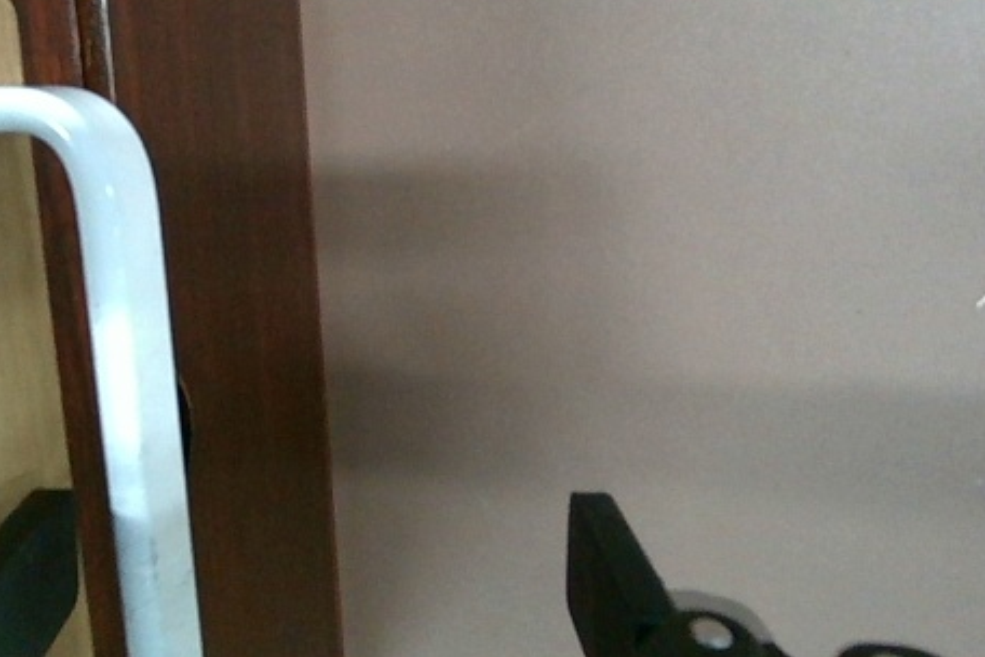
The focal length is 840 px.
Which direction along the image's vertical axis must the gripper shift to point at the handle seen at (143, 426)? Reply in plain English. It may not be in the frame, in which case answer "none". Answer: Go up to aim at the handle seen at (143, 426).
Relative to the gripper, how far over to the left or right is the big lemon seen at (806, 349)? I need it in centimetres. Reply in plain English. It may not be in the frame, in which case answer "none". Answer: none
